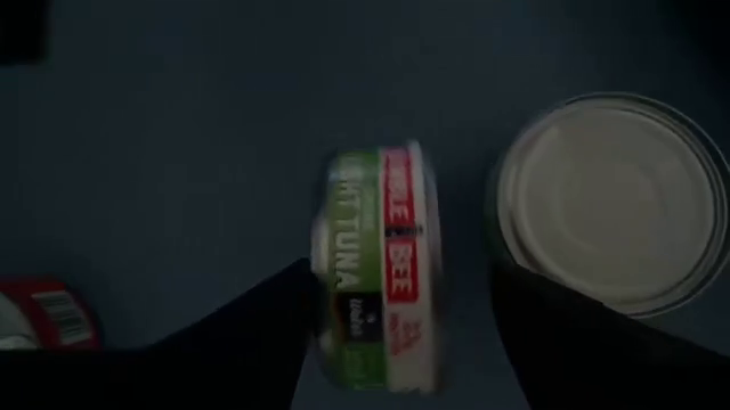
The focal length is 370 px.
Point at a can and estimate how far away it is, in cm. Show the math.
Pixel: (376, 234)
Edges: (376, 148), (376, 388)
Apparent span = 388 − 148 = 240 px
Real span ≈ 6.1 cm
Distance = focal length × real span ÷ apparent span = 370 × 6.1 ÷ 240 = 9.4 cm
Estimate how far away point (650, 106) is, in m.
0.139
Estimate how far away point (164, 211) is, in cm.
18.8
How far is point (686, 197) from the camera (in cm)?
13.2
